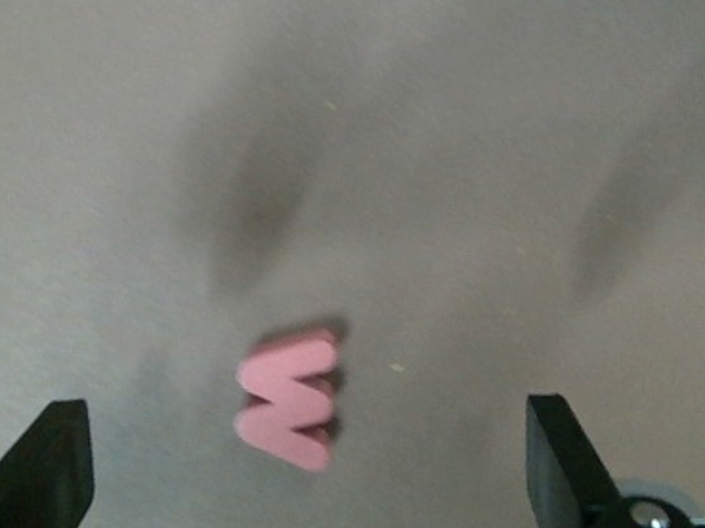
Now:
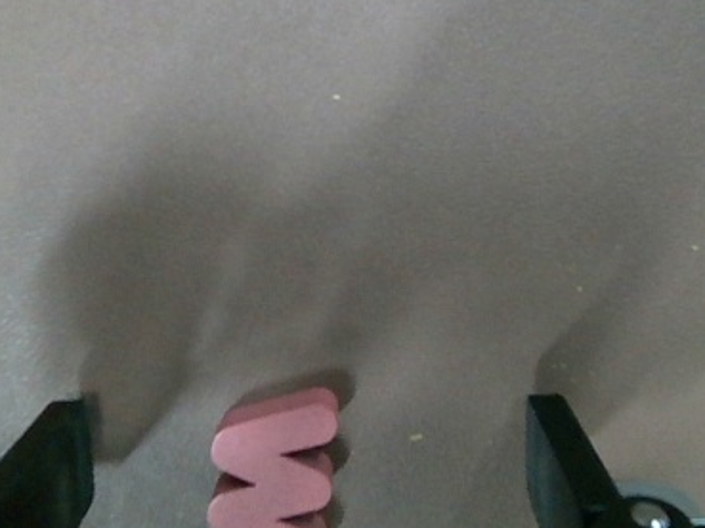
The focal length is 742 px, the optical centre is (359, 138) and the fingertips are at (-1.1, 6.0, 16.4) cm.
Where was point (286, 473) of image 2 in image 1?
[297, 395]
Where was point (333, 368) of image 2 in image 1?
[334, 312]
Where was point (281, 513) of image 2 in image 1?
[293, 425]
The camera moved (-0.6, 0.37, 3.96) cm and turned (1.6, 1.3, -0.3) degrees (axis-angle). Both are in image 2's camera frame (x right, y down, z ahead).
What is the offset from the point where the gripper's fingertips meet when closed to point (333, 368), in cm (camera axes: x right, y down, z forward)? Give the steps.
Same point in image 1: (334, 312)
Lens distortion: small
With the camera's turn undone = (334, 312) rotated by (-1.6, -1.3, 0.3) degrees = (316, 334)
Shift in y = 334 − 368 = -34 px
Pixels from centre = 334 − 138 = 196 px
Depth = (focal length × move down − pixels from centre × move ahead) ÷ shift = (742 × 0.37 − 196 × 3.96) ÷ (-34) = (274.54 − 776.16) ÷ (-34) = -501.62 ÷ (-34) = 14.8 cm
Right of the camera = (x − centre x) × depth ÷ focal length = (333 − 359) × 14.8 ÷ 742 = -0.5 cm
Down from the camera = (y − centre y) × depth ÷ focal length = (368 − 138) × 14.8 ÷ 742 = 4.6 cm
Offset = (right, down, depth) − fingertips = (-0.5, 4.6, 14.8) − (-1.1, 6.0, 16.4) = (0.6, -1.4, -1.6) cm
Between the fingers? maybe
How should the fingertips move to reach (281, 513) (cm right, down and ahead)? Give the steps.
Same point in image 1: (293, 425)
Lens distortion: small
With the camera's turn undone = (293, 425) rotated by (-1.6, -1.3, 0.3) degrees = (274, 449)
Shift in y = 449 − 513 = -64 px
Pixels from centre = 449 − 138 = 311 px
Depth = (focal length × move down − pixels from centre × move ahead) ÷ shift = (742 × 0.37 − 311 × 3.96) ÷ (-64) = (274.54 − 1231.56) ÷ (-64) = -957.02 ÷ (-64) = 15.0 cm
Right of the camera = (x − centre x) × depth ÷ focal length = (281 − 359) × 15.0 ÷ 742 = -1.6 cm
Down from the camera = (y − centre y) × depth ÷ focal length = (513 − 138) × 15.0 ÷ 742 = 7.6 cm
Offset = (right, down, depth) − fingertips = (-1.6, 7.6, 15.0) − (-1.1, 6.0, 16.4) = (-0.5, 1.6, -1.4) cm
Between the fingers? maybe
